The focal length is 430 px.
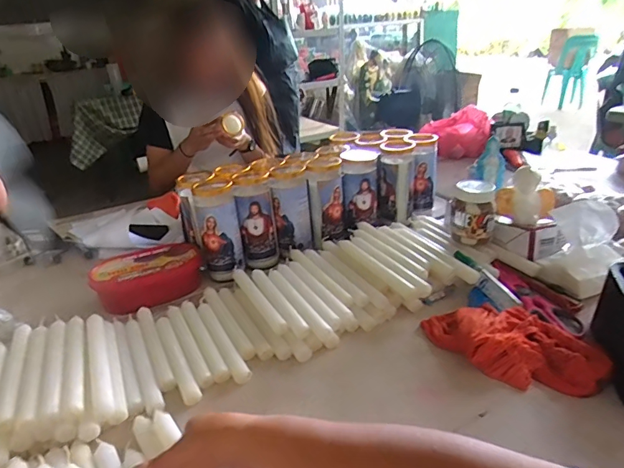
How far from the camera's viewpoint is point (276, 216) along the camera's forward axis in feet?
2.800

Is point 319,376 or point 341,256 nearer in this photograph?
point 319,376

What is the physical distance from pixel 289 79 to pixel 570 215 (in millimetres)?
1688

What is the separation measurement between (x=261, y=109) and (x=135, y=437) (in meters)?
1.225

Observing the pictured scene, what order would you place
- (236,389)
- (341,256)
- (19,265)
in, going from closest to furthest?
(236,389) → (341,256) → (19,265)

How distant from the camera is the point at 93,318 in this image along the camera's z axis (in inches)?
25.78

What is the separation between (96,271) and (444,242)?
0.648 meters

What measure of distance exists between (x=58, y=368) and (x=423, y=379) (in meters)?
0.467

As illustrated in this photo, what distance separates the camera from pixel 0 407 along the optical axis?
0.505 meters

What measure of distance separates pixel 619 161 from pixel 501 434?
115.5 cm

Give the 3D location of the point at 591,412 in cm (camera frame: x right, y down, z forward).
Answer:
(32.5, 20.7, 50.4)

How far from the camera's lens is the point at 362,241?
0.822 m

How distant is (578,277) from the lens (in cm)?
69.3

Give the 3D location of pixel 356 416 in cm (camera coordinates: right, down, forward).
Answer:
(5.4, 22.3, 53.2)

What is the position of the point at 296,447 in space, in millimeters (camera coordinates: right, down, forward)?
(-13, 170, 347)

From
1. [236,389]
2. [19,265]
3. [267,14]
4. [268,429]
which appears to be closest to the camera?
[268,429]

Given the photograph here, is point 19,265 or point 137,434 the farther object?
point 19,265

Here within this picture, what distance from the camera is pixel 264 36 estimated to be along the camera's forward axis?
202.3cm

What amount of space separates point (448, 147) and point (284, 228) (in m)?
0.891

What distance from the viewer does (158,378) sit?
57.7cm

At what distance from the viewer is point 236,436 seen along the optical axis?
367 mm

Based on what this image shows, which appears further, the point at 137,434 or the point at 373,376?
the point at 373,376

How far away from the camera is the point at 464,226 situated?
0.793 meters
